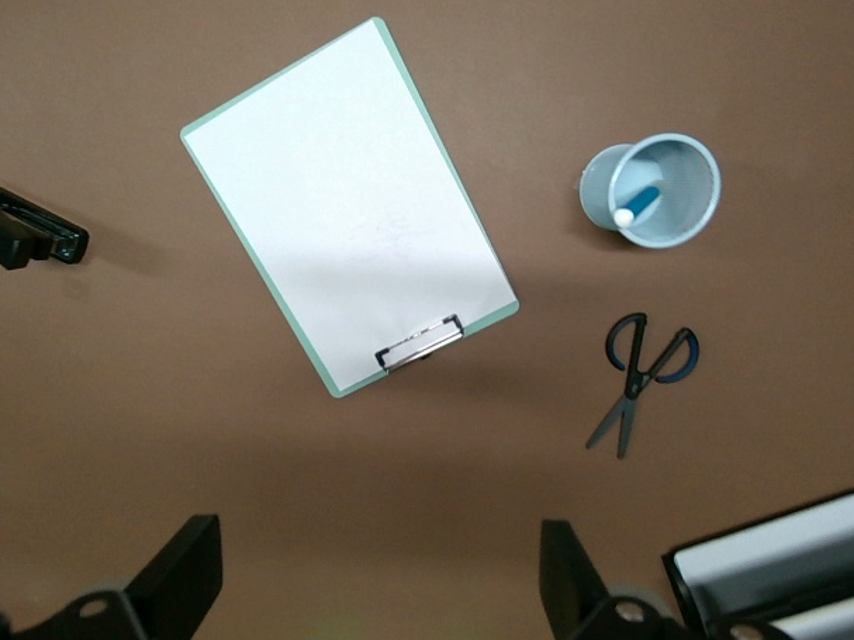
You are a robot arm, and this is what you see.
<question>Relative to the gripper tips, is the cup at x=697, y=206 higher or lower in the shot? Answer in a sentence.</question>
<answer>The cup at x=697, y=206 is higher in the shot.</answer>
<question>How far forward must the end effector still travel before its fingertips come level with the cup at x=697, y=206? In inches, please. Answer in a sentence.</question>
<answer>Depth-wise, along the approach, the cup at x=697, y=206 lies in front of the fingers by 12.2 inches.</answer>
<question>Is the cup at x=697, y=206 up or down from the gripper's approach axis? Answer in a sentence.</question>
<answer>For pointing at the cup at x=697, y=206, the required vertical shift in the tool frame is up.</answer>
